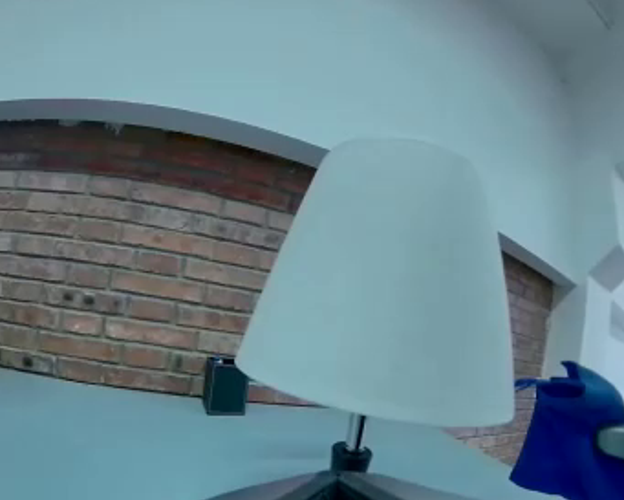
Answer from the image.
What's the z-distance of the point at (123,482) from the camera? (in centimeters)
23.7 centimeters
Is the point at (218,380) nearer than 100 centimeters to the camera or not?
Yes
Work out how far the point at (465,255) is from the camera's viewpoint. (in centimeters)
15.0 centimeters
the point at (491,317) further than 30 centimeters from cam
No
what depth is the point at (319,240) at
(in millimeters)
171 millimeters
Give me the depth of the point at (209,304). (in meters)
0.694 meters
